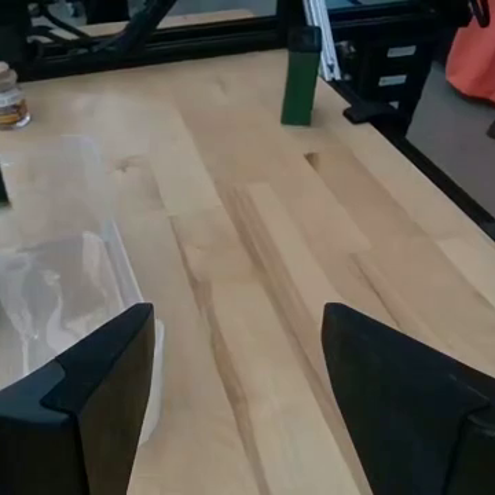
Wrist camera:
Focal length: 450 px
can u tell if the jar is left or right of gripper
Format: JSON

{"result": "left"}

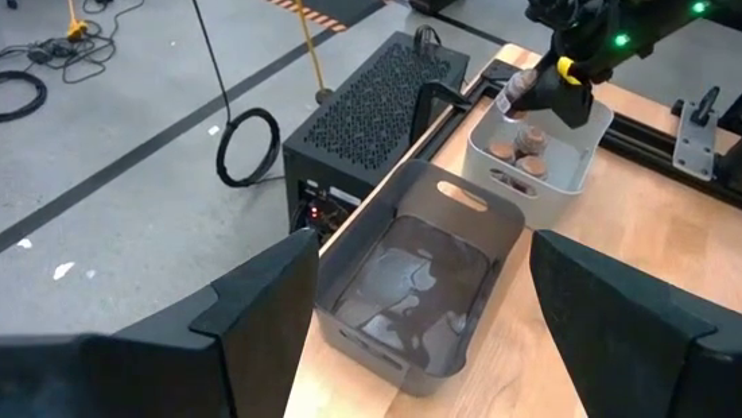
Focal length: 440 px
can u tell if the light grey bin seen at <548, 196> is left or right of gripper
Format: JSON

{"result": "right"}

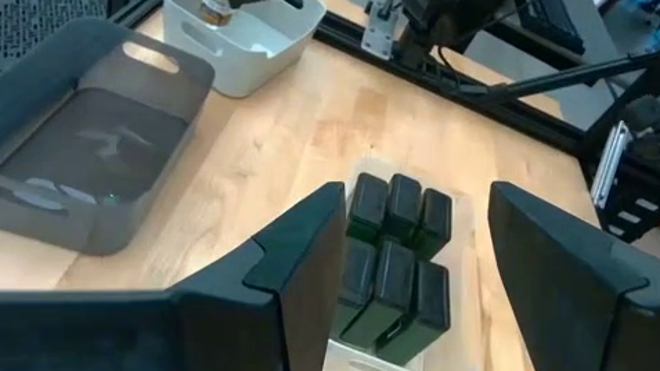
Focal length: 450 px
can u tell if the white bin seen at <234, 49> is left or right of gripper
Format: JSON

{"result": "left"}

